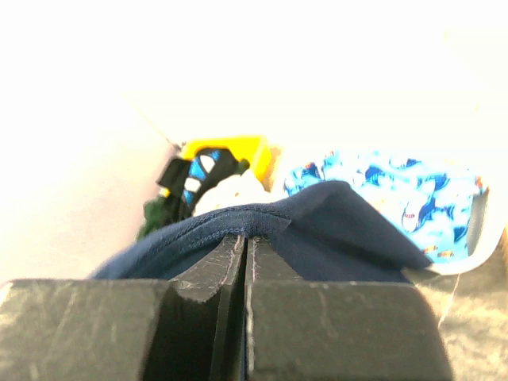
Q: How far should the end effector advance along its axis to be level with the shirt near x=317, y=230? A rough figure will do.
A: 1 cm
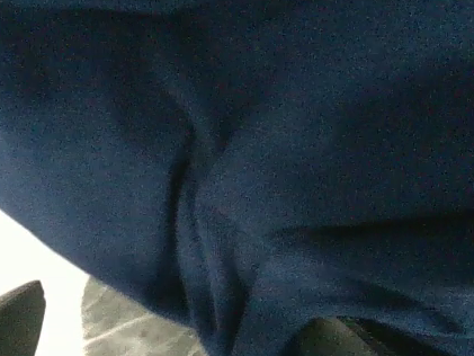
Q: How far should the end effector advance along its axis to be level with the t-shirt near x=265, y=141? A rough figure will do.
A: 3 cm
